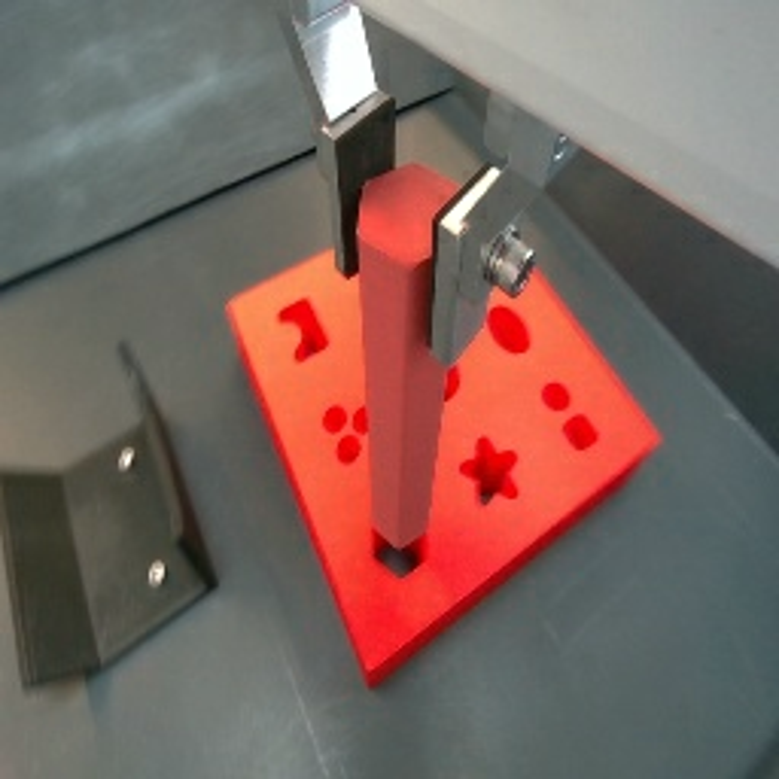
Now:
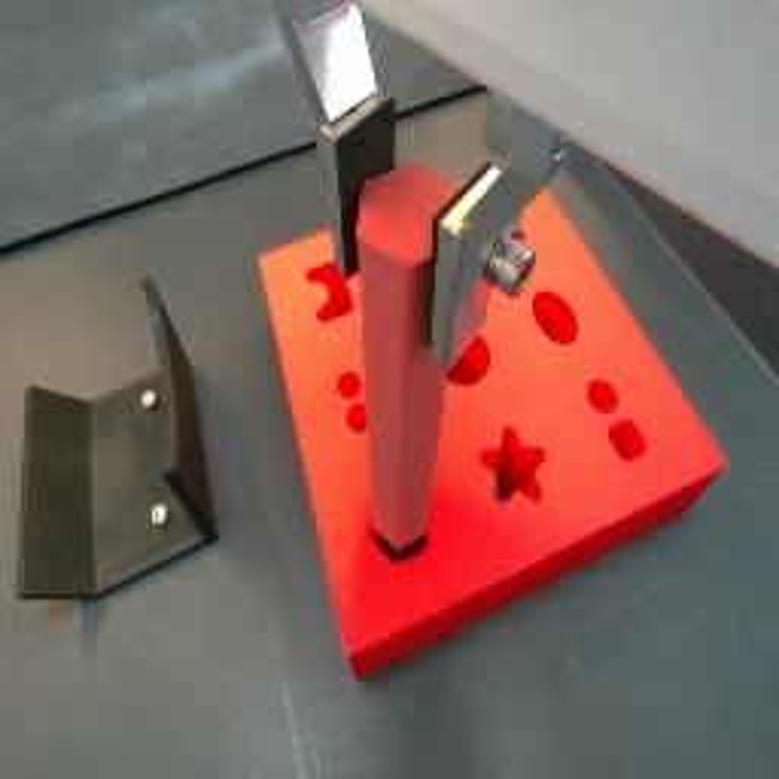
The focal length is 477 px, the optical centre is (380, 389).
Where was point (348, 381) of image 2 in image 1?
[333, 415]
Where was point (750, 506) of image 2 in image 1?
[675, 468]
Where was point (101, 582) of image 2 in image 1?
[105, 653]
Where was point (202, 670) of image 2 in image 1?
[221, 715]
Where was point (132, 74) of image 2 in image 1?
[61, 118]
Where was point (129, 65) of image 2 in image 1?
[57, 109]
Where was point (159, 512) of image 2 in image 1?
[157, 569]
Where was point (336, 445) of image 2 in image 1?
[330, 479]
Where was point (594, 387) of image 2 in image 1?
[549, 390]
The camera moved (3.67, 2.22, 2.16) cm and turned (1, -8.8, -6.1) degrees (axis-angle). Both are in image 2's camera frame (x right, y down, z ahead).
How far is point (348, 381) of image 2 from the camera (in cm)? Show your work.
In image 1: (333, 415)
Lens distortion: small
With the camera's turn undone = (333, 415) rotated by (-1, 8.8, 6.1) degrees = (403, 422)
Parallax in x = 403 - 348 = 55 px
Pixels from centre = 403 - 380 = 23 px
Depth = (focal length * move right - pixels from centre * move ahead) / parallax = (477 * 3.67 - 23 * 2.16) / 55 = (1750.59 - 49.68) / 55 = 1700.91 / 55 = 30.9 cm
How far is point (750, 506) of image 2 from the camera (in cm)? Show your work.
In image 1: (675, 468)
Lens distortion: small, but non-square pixels can throw off triangulation
Depth by eye: about 30.6 cm
